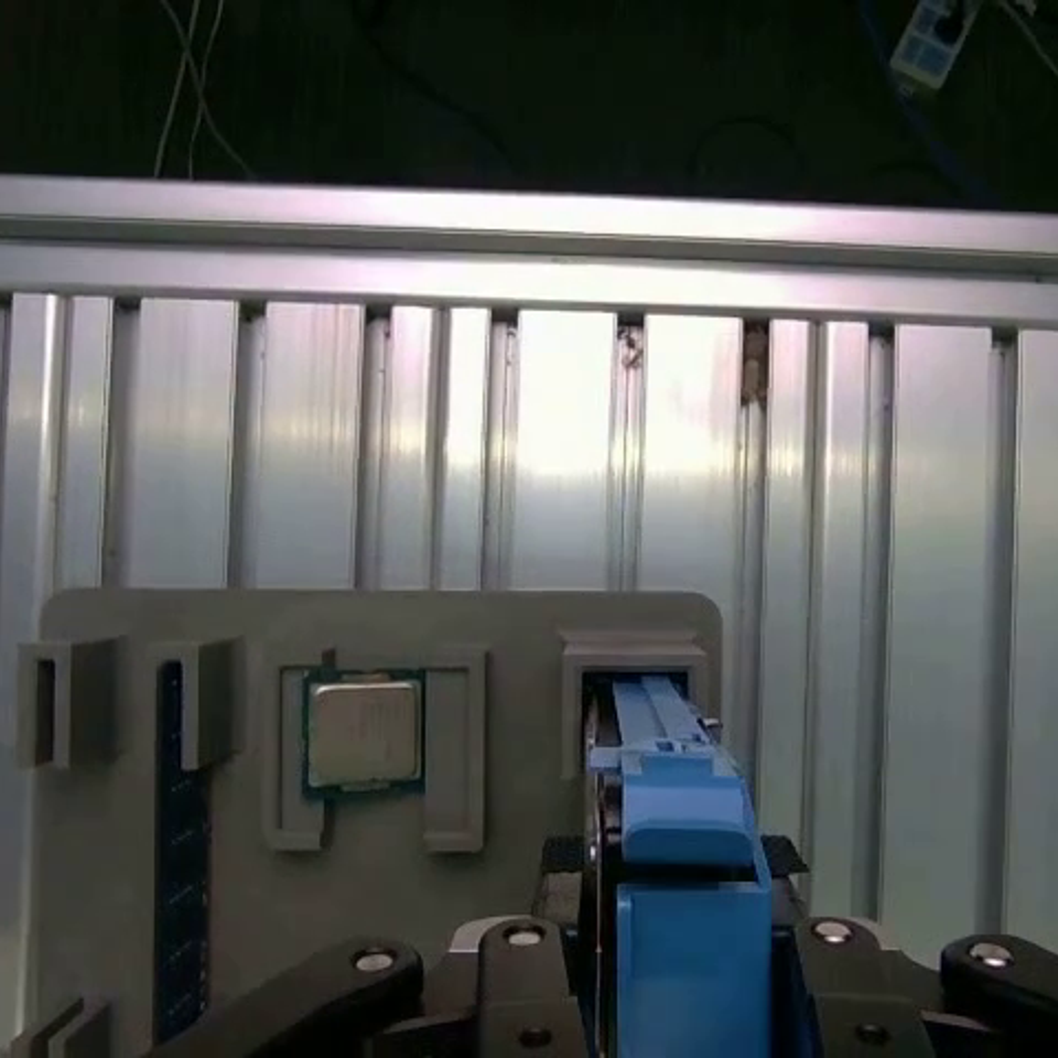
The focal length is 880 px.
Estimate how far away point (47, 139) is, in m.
1.12
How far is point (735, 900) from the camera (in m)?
0.12
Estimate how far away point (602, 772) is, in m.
0.15
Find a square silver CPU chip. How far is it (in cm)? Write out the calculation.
Position in the image: (360, 717)
Endpoints: (305, 735), (419, 735)
Span in the image = 419 − 305 = 114 px
Real span ≈ 3.3 cm
Depth = focal length × real span / span in the image = 880 × 3.3 / 114 = 25.5 cm
